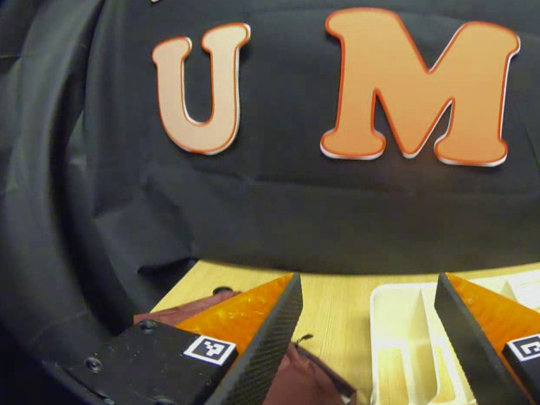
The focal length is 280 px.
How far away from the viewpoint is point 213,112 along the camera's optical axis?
579 millimetres

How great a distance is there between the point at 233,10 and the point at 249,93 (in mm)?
216

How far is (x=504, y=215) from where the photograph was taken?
1.466 ft

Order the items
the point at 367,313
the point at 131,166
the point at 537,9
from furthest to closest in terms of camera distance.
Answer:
1. the point at 131,166
2. the point at 367,313
3. the point at 537,9

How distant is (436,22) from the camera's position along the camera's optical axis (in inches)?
13.11

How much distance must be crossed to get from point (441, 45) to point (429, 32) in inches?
1.47

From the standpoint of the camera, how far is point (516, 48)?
0.276 metres

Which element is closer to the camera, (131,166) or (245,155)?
(245,155)

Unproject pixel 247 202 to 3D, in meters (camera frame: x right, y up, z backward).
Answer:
(-0.057, -0.002, -0.678)

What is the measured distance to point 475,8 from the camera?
27.9 centimetres

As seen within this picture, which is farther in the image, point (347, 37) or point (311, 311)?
point (311, 311)

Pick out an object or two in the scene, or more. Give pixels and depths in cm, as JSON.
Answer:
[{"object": "white bookshelf", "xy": [405, 363], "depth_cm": 42.3}, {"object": "wooden table", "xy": [335, 321], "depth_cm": 60.7}]

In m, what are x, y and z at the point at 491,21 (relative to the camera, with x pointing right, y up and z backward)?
(0.374, 0.380, -0.274)

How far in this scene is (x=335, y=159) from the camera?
21.23 inches

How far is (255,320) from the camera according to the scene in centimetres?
12.1

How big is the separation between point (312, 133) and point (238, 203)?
0.279 meters

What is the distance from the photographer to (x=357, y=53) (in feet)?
1.349

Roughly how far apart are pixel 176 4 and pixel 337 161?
0.589 metres
